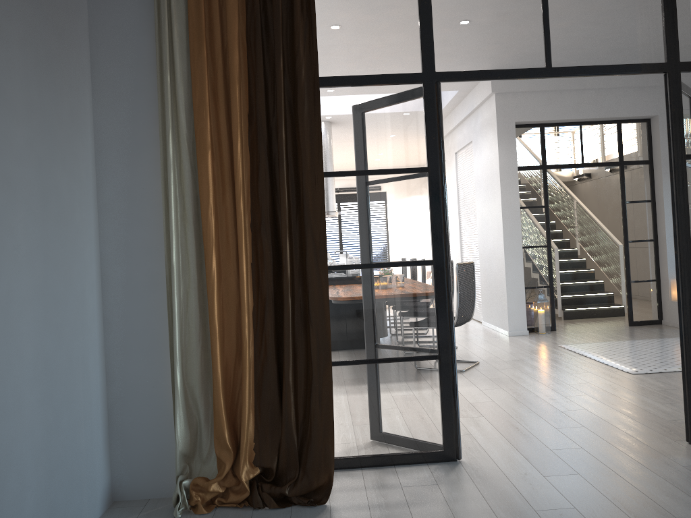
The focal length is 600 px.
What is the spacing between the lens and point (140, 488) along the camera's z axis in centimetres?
300

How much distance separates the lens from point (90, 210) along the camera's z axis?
292 cm

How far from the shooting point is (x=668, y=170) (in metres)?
7.66

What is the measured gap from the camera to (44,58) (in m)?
2.49

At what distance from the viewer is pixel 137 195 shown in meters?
3.02

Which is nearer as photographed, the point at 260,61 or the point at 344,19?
the point at 260,61

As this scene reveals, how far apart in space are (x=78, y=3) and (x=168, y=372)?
6.13 feet

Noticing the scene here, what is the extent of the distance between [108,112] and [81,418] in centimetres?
149

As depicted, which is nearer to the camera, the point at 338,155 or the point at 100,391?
the point at 100,391

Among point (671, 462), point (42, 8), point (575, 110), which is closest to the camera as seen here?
point (42, 8)

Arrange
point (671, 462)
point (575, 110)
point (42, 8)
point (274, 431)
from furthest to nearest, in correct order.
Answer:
1. point (575, 110)
2. point (671, 462)
3. point (274, 431)
4. point (42, 8)

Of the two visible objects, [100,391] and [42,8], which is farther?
[100,391]

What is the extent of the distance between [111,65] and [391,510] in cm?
255

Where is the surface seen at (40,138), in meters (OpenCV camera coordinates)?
(-1.23, -0.42, 2.42)

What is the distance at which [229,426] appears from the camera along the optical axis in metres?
2.88

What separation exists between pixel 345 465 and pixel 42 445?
157cm

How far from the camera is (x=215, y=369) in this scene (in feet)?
9.39

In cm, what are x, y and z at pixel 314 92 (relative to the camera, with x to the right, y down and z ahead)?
(-15, -74, 292)

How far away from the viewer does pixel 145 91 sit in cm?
303

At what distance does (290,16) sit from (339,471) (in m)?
2.39

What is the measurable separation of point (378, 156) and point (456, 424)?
5.02ft

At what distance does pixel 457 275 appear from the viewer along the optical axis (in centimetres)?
557

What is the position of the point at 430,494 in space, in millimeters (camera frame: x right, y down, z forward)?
(406, 1205, 2866)
